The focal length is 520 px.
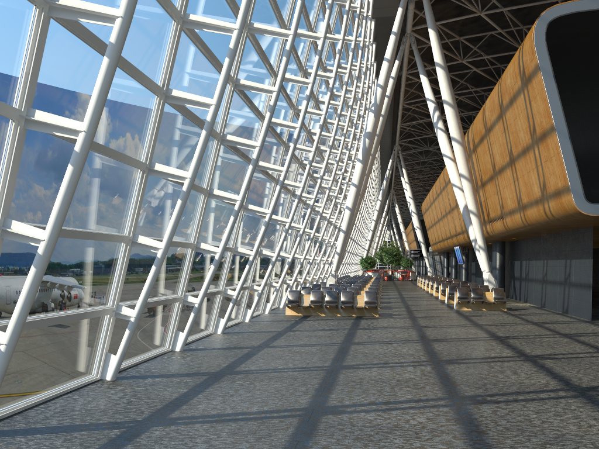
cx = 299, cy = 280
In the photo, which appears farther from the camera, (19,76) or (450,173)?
(450,173)

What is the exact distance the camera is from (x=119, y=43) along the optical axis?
4.88m

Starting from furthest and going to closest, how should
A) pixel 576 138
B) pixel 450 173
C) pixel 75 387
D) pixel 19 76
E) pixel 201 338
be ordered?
pixel 450 173, pixel 576 138, pixel 201 338, pixel 75 387, pixel 19 76

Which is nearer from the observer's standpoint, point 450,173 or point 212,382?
point 212,382

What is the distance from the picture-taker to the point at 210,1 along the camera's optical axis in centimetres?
851

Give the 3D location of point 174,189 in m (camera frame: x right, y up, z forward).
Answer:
(-2.19, 1.59, 9.00)

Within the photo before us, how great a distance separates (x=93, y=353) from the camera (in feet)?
25.5

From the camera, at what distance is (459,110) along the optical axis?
1995 inches

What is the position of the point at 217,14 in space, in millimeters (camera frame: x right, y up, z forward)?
(-1414, 4570, 8870)

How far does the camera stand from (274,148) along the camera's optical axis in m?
14.7

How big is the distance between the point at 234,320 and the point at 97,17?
11079 mm

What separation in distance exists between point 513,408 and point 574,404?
891 millimetres

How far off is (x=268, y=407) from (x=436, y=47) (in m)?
20.9

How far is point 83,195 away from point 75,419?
108 inches

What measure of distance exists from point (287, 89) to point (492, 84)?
1482 inches

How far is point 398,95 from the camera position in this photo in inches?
1533

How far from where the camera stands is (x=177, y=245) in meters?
9.58

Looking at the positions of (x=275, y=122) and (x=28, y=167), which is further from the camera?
(x=275, y=122)

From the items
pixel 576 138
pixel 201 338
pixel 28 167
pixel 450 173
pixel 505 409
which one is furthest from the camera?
pixel 450 173

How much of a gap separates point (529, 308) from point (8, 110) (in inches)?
799

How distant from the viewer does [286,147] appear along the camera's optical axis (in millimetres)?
15594

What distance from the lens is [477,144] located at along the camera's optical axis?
21864 mm

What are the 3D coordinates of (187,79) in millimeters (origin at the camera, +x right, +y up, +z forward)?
(-1828, 3286, 8417)
